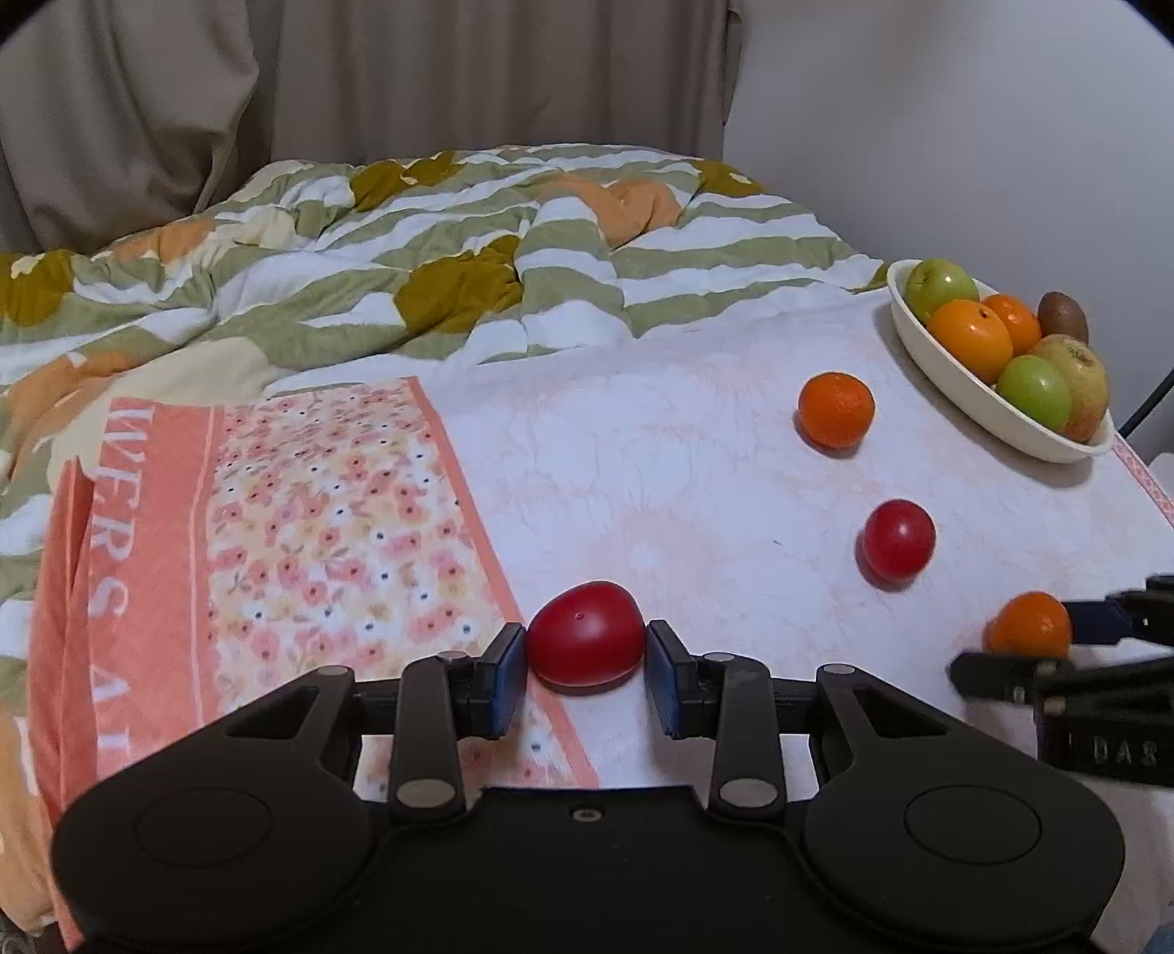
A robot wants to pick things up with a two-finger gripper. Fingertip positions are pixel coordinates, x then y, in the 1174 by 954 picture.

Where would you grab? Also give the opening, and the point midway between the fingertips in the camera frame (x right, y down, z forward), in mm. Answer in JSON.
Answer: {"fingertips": [[753, 407], [892, 437]], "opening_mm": 76, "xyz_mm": [113, -42, 238]}

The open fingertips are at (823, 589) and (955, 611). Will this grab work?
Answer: No

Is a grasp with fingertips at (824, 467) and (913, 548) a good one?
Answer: No

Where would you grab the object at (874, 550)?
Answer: [[844, 508], [932, 596]]

